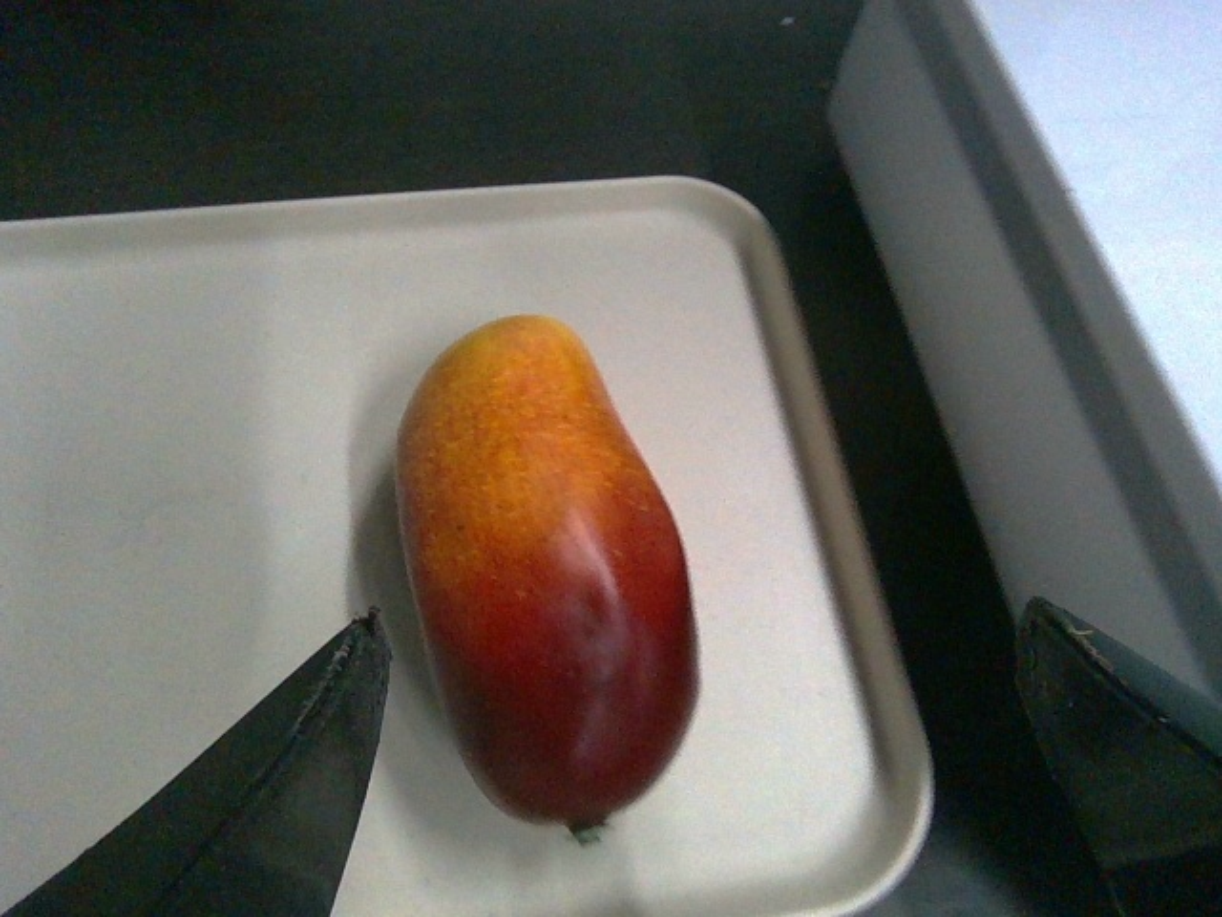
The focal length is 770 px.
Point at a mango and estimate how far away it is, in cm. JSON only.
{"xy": [543, 572], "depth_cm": 15.3}
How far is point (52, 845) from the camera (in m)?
0.18
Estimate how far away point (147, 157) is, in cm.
27.0
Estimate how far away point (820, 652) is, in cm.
20.3
